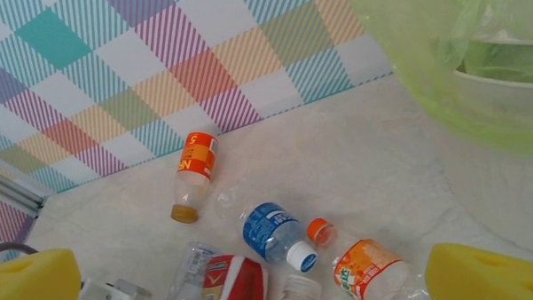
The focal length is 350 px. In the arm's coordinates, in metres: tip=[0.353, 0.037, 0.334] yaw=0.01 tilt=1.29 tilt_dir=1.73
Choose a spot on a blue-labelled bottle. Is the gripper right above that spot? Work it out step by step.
Blue-labelled bottle: pixel (271, 231)
Spot straight below the gripper: below the image
Gap right in the image ≈ -0.107 m
Gap up in the image ≈ 0.171 m
Image right, in the arm's axes = (cos(yaw), sin(yaw)) = (cos(0.01), sin(0.01)) = (1.000, 0.010)
Image up, in the arm's axes = (-sin(yaw), cos(yaw)) = (-0.010, 1.000)
Move = gap right × image right + gap up × image up = -0.107 × (1.000, 0.010) + 0.171 × (-0.010, 1.000) = (-0.109, 0.170) m
Target = tip + move = (0.353, 0.037) + (-0.109, 0.170) = (0.244, 0.207) m
Length of the move = √((-0.109)² + 0.170²) = 0.202 m
Lined up (within 0.02 m)? 0.202 ≥ 0.02, so no
